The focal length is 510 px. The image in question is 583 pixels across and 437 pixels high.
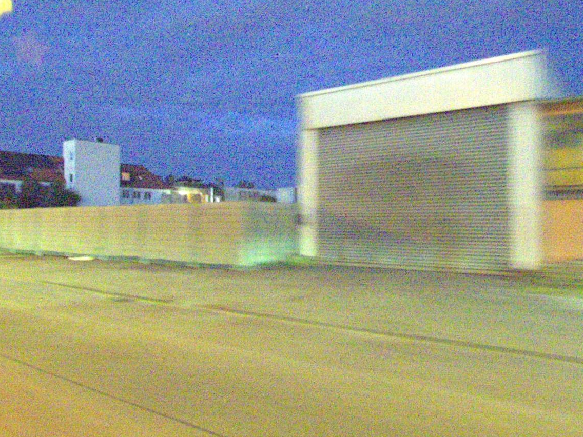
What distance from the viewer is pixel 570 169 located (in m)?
13.1

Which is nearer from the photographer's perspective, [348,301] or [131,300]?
[348,301]

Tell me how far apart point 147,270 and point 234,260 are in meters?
4.19

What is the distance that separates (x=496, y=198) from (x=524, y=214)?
0.78 m

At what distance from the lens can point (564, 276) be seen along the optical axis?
12694 millimetres

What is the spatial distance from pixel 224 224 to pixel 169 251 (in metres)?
2.65

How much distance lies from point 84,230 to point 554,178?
16.2 meters

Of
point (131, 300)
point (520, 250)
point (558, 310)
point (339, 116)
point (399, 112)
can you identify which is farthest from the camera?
point (339, 116)

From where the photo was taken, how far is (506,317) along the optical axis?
8812 millimetres

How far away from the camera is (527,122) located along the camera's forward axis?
13640 mm

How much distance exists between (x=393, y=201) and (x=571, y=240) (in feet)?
14.9

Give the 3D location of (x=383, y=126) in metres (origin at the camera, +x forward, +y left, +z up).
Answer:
(15.85, -2.75, 2.71)

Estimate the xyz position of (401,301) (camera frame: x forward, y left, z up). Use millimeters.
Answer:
(10394, -2135, -1600)

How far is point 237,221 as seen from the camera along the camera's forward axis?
15.2 meters

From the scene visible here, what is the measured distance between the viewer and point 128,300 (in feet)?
37.2

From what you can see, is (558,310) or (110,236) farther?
(110,236)

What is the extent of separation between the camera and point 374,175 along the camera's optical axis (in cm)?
1595

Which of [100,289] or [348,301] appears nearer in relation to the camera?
[348,301]

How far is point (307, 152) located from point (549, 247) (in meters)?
7.56

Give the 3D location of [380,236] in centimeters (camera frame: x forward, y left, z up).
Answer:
(1581, -265, -52)

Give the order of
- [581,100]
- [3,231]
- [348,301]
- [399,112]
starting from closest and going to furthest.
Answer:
[348,301] → [581,100] → [399,112] → [3,231]

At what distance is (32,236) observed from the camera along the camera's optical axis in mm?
22364

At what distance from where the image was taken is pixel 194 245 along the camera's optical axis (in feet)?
53.7
